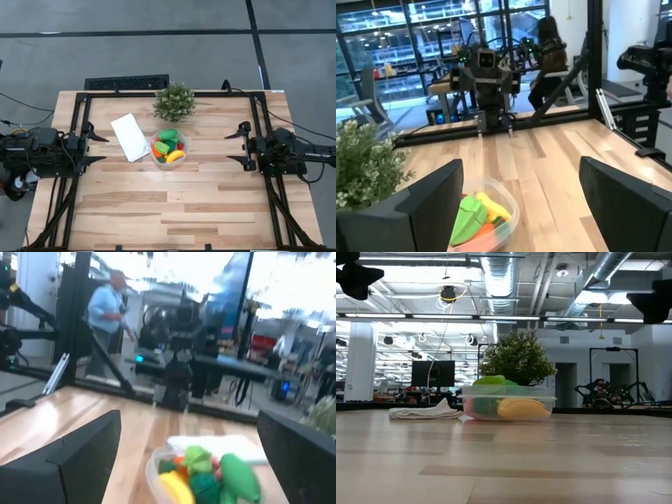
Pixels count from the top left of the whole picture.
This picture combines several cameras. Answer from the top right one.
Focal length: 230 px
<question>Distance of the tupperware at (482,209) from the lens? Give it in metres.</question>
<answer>0.362 metres</answer>
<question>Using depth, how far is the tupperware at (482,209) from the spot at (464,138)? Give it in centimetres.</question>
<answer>46.7 centimetres</answer>
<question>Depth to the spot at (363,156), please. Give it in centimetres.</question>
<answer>34.9 centimetres</answer>
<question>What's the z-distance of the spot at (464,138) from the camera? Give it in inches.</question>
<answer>31.8 inches</answer>
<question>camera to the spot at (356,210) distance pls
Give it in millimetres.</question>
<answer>313 millimetres</answer>
